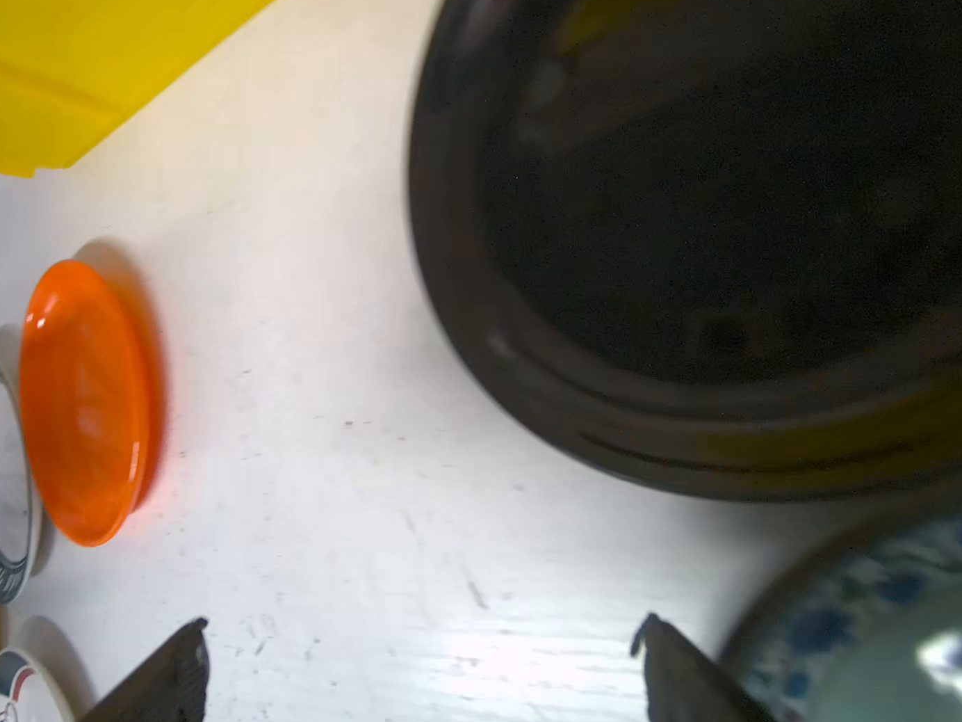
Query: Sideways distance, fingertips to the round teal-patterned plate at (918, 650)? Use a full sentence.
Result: Centering the tool tip on the round teal-patterned plate at (918, 650) calls for a sideways translation of 101 millimeters right.
